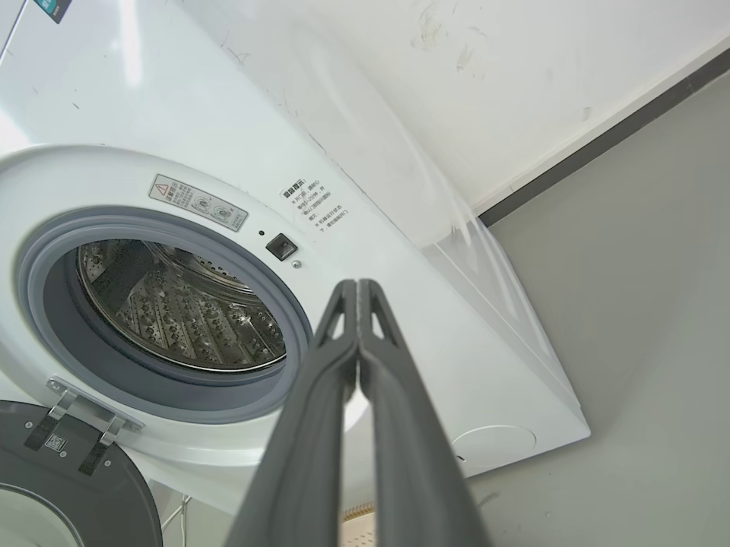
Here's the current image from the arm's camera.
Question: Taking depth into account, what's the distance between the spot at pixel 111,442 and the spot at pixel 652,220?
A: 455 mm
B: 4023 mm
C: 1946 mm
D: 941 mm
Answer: D: 941 mm

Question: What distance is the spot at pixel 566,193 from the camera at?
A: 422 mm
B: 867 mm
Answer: B: 867 mm

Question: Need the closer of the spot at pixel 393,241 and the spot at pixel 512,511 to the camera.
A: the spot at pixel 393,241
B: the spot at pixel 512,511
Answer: A: the spot at pixel 393,241

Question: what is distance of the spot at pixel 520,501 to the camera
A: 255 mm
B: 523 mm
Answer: B: 523 mm

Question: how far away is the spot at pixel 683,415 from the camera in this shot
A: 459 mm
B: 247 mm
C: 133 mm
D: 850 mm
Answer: A: 459 mm

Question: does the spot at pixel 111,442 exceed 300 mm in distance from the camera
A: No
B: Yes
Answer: B: Yes

